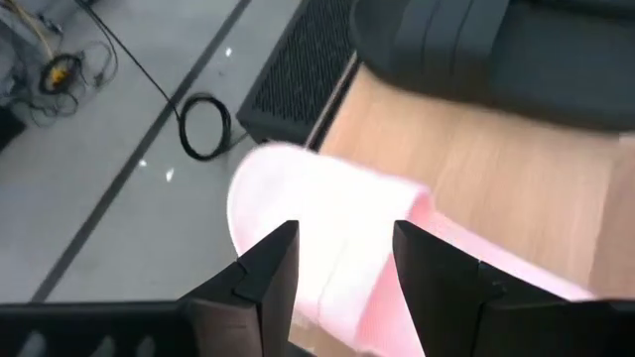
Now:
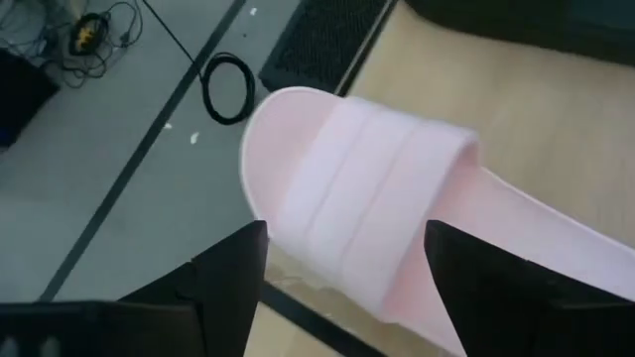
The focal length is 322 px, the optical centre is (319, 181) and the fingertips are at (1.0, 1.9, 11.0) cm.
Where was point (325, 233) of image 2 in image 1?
[304, 275]
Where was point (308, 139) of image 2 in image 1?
[286, 191]
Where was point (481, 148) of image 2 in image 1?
[433, 196]
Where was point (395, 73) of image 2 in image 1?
[361, 126]
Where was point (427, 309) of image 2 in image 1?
[395, 339]
